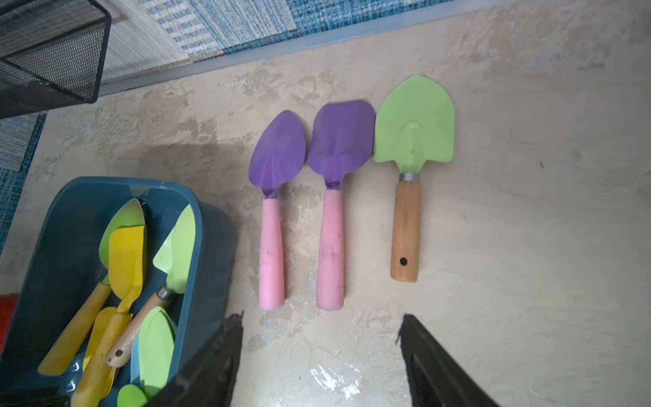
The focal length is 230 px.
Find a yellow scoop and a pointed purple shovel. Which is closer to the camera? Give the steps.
Yellow scoop: at (127, 239), depth ≈ 30.3 cm
Pointed purple shovel: at (279, 153), depth ≈ 24.8 cm
Comparison: 24.8 < 30.3
Closer to the camera: pointed purple shovel
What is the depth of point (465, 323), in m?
0.186
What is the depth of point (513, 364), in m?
0.171
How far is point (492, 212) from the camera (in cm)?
19.5
